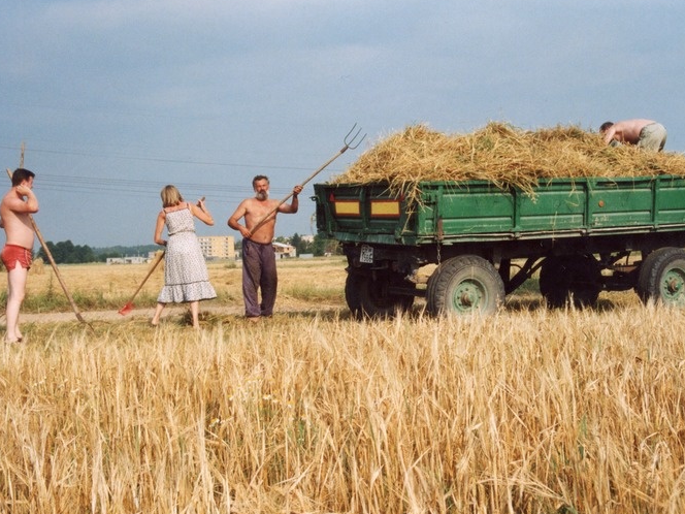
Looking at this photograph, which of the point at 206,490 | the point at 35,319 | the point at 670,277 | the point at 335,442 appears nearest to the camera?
the point at 206,490

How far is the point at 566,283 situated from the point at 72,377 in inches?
309

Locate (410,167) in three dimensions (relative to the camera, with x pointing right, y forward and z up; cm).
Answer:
(70, 934, 92)

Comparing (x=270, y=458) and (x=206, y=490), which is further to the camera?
(x=270, y=458)

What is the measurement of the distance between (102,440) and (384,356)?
1646 mm

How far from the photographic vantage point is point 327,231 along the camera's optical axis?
35.9 ft

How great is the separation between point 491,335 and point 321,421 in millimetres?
2502

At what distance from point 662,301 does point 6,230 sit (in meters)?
7.30

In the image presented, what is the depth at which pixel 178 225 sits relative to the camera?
10438 mm

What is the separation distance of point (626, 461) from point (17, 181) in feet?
24.3

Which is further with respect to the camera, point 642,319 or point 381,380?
point 642,319

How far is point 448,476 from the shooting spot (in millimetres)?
3521

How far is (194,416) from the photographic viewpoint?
4.42 meters

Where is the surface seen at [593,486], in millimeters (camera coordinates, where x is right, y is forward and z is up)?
(892, 3198, -815)

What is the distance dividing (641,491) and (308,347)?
10.7 feet

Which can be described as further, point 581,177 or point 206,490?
point 581,177

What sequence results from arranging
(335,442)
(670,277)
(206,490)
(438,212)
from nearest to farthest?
1. (206,490)
2. (335,442)
3. (438,212)
4. (670,277)

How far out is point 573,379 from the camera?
14.8 feet

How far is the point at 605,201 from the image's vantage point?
10.2 meters

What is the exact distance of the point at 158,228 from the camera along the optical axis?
10.5m

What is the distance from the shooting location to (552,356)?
5.25m

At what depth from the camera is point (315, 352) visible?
5.71m

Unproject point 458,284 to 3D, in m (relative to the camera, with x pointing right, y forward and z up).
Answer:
(1.22, 9.48, -0.29)
